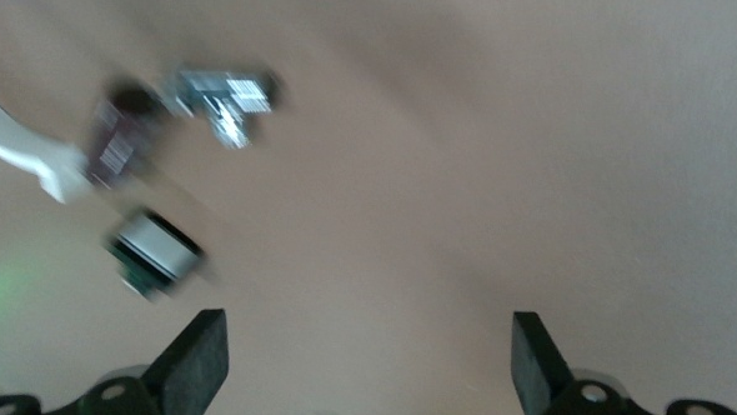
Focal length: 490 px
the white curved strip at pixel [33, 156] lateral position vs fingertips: Left 219 mm.
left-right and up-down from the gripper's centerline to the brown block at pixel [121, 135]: Left 142 mm, then up 64 mm.
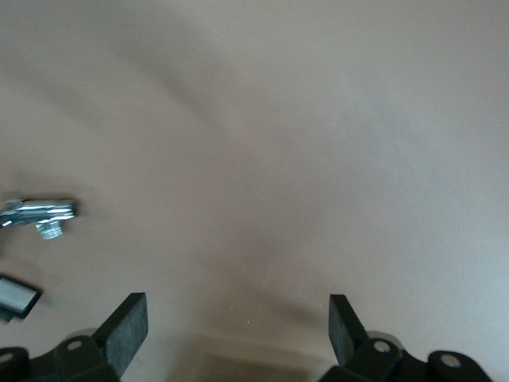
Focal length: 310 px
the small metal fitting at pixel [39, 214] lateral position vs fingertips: Left 190 mm.
